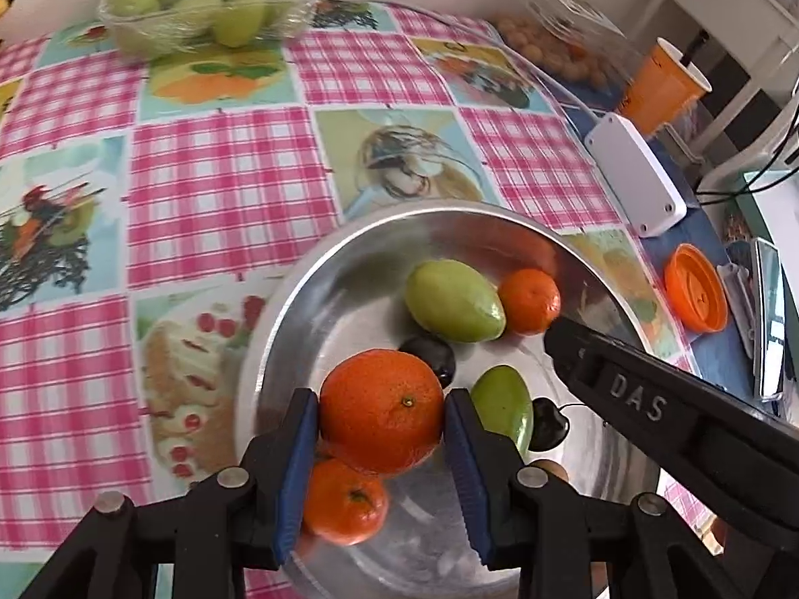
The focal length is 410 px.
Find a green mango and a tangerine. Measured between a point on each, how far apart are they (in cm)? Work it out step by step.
Green mango: at (452, 301), depth ≈ 19.4 cm
Tangerine: at (530, 298), depth ≈ 20.9 cm
Difference across the image ≈ 4.6 cm
Depth difference = 20.9 − 19.4 = 1.5 cm
Total distance = √(difference across the image² + depth difference²) = √(4.6² + 1.5²) = 4.8 cm
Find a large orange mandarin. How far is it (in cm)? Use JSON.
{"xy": [380, 402], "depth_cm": 10.9}
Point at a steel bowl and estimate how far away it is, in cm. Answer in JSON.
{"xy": [414, 593], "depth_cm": 15.6}
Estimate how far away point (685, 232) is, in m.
0.345
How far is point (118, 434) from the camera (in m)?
0.157
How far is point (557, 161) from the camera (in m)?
0.321
